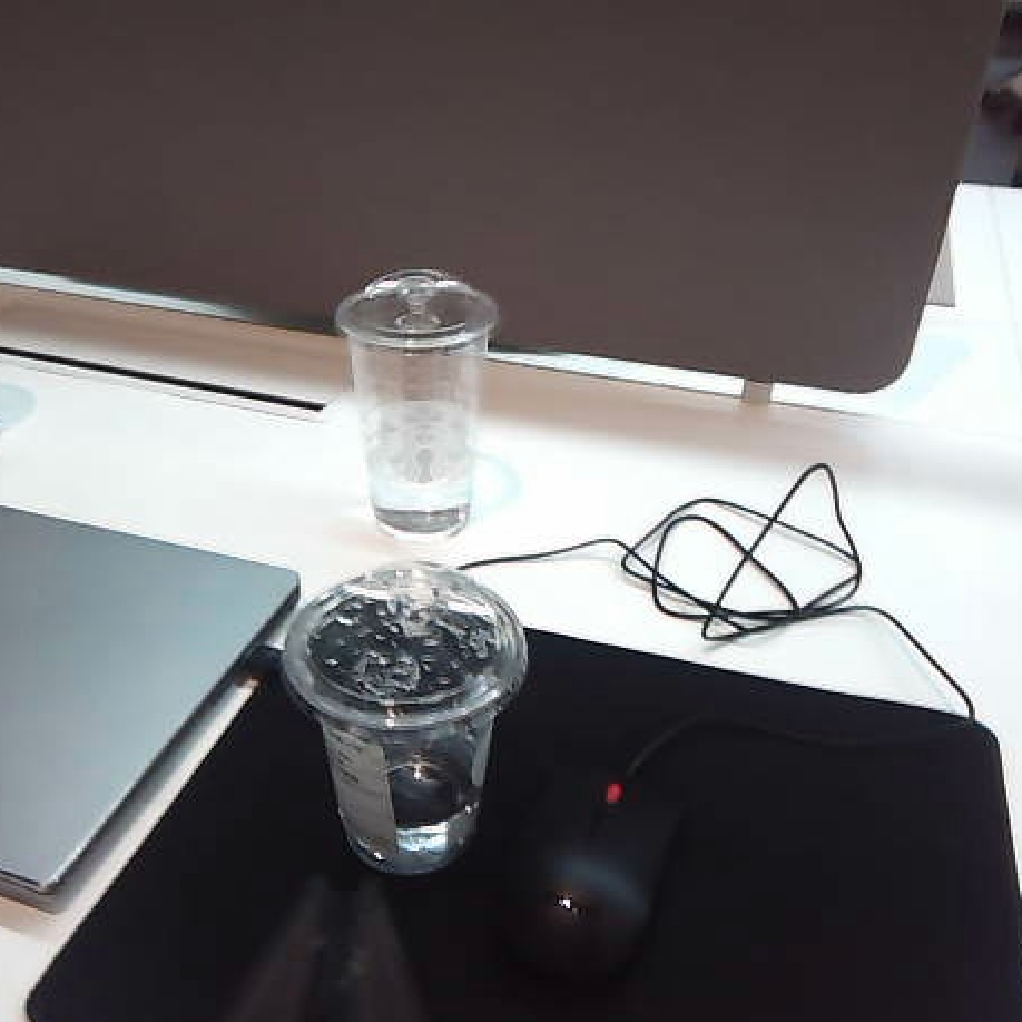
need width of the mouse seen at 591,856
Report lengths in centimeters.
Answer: 5.8cm
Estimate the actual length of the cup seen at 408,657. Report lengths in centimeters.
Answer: 12.0cm
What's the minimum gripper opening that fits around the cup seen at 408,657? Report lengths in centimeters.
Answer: 8.1cm
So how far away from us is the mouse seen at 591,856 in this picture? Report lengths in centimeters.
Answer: 40.7cm
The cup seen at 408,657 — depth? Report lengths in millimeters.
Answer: 388mm
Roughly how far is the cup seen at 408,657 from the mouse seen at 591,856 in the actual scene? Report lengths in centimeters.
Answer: 11.1cm
